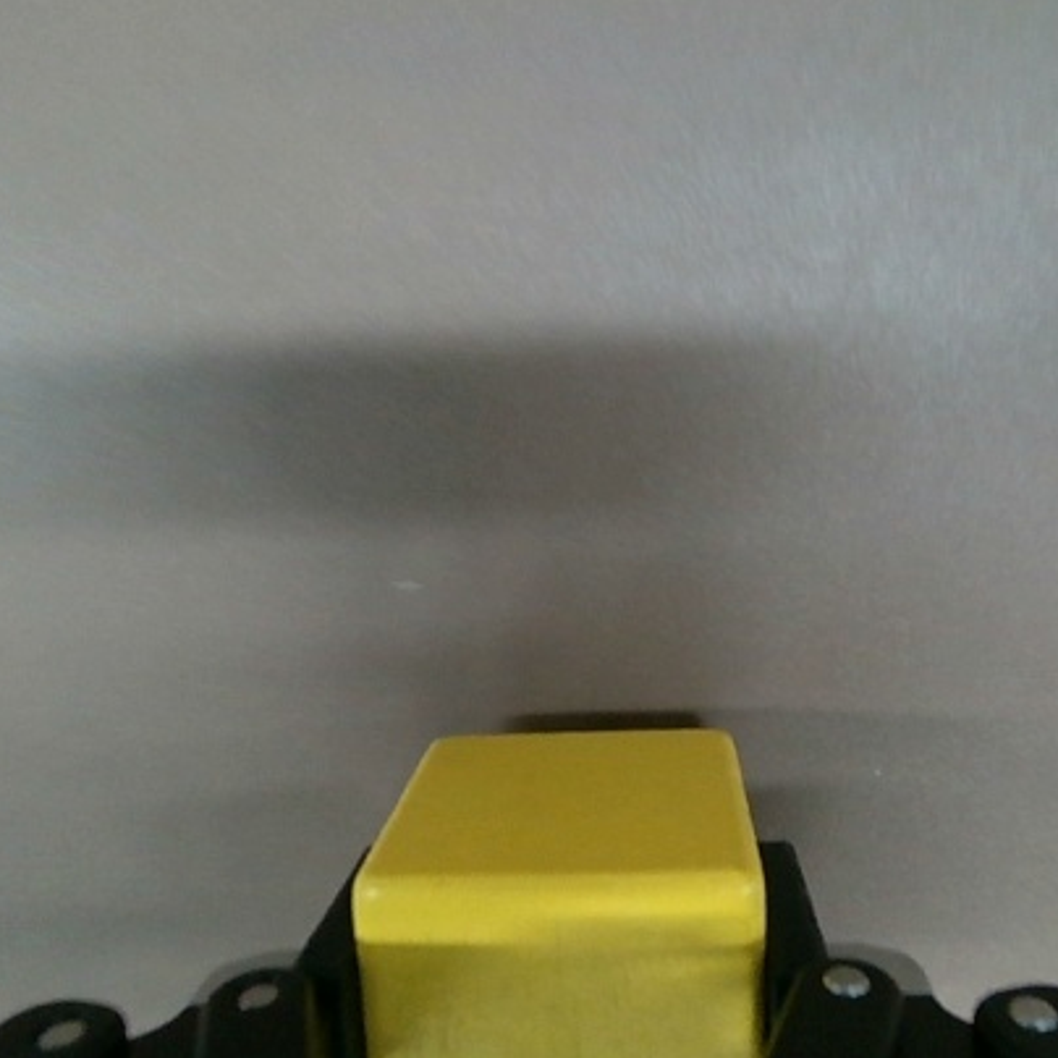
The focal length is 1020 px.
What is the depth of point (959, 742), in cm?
17.3
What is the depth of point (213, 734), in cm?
17.5
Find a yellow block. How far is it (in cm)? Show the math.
Location: (561, 910)
Edges: (357, 938), (763, 938)
Apparent span = 763 - 357 = 406 px
Actual span ≈ 4.9 cm
Depth = focal length · actual span / apparent span = 1020 · 4.9 / 406 = 12.3 cm
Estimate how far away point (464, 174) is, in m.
0.16
